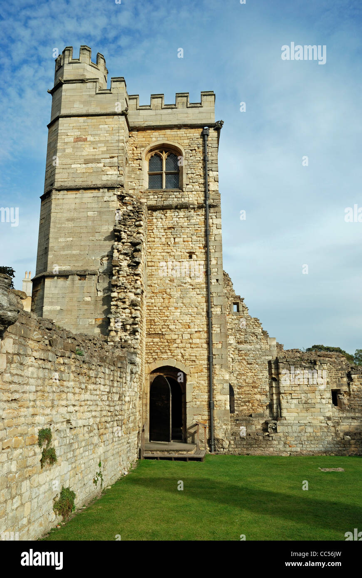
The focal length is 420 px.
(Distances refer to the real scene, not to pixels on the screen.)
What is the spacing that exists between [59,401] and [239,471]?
6227mm

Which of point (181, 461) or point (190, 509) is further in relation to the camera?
point (181, 461)

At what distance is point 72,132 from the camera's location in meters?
15.4

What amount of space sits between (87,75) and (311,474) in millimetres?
15367

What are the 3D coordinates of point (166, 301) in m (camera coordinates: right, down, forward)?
(-0.52, 0.44, 14.69)

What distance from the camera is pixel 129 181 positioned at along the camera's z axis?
52.2ft

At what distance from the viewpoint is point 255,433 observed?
14008 millimetres

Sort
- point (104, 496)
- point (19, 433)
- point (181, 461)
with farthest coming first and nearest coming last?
point (181, 461), point (104, 496), point (19, 433)

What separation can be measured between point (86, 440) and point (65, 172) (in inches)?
420

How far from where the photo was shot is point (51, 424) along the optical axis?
18.9ft

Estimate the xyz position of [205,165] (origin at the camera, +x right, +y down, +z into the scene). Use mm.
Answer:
(913, -4642, 15789)

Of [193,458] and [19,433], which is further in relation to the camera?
[193,458]

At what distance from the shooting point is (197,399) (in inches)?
547

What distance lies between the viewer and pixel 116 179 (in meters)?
14.8

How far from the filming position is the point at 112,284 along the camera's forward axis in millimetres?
13078

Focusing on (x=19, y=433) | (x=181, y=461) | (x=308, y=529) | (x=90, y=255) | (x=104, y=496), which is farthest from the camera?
(x=90, y=255)

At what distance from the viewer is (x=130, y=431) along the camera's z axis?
432 inches

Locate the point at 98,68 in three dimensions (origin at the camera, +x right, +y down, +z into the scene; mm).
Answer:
(-3205, -8593, 16422)

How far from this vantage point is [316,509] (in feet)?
23.4

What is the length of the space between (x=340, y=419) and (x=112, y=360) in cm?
890

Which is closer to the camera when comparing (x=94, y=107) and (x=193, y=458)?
(x=193, y=458)

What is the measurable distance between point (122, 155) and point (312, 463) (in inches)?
468

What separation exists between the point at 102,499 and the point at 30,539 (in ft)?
8.53
